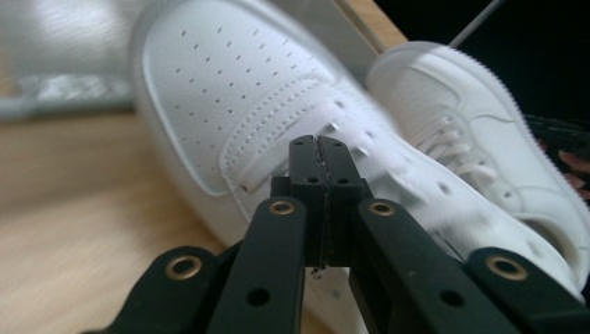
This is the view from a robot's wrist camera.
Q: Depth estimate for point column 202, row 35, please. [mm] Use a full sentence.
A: From where the picture was taken, point column 202, row 35 is about 159 mm away.
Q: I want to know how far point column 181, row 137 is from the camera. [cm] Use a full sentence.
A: Point column 181, row 137 sits 16.0 cm from the camera.
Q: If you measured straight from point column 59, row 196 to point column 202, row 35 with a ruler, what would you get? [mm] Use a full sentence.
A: Point column 59, row 196 and point column 202, row 35 sit about 109 mm from each other.
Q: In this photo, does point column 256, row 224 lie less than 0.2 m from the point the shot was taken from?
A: yes
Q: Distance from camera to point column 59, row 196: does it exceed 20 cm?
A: no
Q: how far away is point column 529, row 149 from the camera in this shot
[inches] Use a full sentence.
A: From the lens, point column 529, row 149 is about 10.5 in away.
